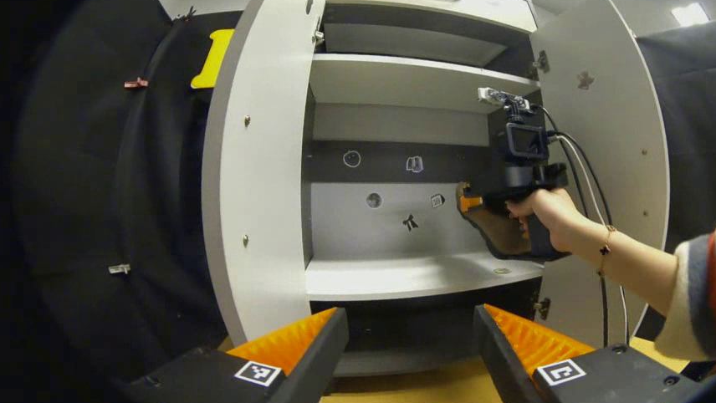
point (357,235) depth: 69 centimetres
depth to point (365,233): 69 centimetres
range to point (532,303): 45 centimetres
